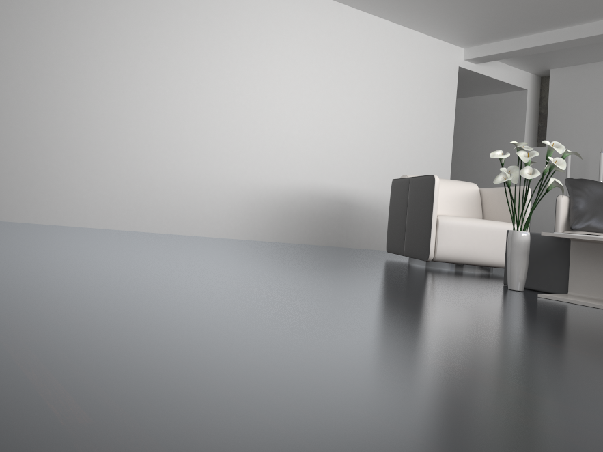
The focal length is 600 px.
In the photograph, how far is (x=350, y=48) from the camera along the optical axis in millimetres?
6123

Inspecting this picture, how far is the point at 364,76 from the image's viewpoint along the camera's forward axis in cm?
626

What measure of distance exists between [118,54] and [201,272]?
296 cm

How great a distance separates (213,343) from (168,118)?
13.4 ft

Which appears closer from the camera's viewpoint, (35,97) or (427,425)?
(427,425)

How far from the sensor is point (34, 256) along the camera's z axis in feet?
7.71

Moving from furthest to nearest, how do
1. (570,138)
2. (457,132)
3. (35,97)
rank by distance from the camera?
(457,132), (570,138), (35,97)

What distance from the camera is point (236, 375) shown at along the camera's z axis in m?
1.01

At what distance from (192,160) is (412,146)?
107 inches

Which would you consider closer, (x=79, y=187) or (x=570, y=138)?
(x=79, y=187)

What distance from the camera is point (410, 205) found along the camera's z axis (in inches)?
183

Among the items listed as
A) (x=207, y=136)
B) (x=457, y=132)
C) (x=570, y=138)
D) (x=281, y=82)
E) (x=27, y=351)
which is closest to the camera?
(x=27, y=351)

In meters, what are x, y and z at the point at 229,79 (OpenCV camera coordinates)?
(-0.65, -1.32, 5.32)

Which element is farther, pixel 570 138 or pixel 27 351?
pixel 570 138

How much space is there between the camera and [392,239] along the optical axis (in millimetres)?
4965

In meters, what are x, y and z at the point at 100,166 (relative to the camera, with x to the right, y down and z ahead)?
(-1.59, -0.46, 4.71)

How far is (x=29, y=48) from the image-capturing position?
431 centimetres

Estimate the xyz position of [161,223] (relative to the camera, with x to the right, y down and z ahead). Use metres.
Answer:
(-1.17, -0.02, 5.06)

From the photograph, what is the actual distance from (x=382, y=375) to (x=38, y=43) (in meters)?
4.19

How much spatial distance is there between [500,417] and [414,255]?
3.60 meters

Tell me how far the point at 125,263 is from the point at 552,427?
6.11 ft

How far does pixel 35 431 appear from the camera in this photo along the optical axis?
686mm

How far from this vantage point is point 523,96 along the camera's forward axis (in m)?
8.01
